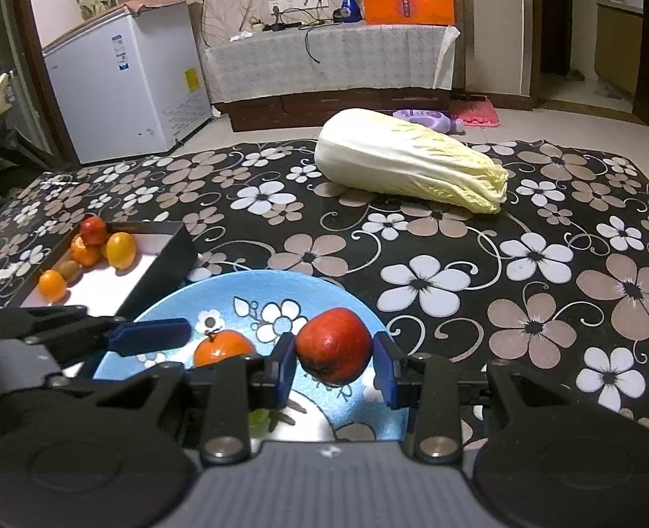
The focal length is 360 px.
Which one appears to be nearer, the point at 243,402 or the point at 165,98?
the point at 243,402

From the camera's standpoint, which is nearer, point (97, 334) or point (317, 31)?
point (97, 334)

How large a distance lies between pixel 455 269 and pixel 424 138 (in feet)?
0.442

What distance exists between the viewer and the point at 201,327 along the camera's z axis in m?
0.264

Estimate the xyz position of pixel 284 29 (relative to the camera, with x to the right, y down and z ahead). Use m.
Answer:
(-0.218, -1.238, 1.653)

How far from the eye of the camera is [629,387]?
0.177 metres

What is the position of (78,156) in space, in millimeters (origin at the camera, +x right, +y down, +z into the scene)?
(-1631, -690, 1948)

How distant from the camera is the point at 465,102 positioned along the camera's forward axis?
5.734 ft

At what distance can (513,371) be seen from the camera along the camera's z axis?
0.080 meters

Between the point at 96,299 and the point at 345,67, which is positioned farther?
the point at 345,67

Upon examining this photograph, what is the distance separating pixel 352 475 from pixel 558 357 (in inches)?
8.94

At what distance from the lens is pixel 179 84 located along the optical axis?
1795 millimetres

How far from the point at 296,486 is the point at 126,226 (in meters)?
0.367

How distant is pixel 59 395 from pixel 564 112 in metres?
2.480

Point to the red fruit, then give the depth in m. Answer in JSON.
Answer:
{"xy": [334, 352], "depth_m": 0.130}

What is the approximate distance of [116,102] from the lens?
1638 mm

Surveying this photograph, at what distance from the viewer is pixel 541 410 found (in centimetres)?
6.1

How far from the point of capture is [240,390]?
77mm
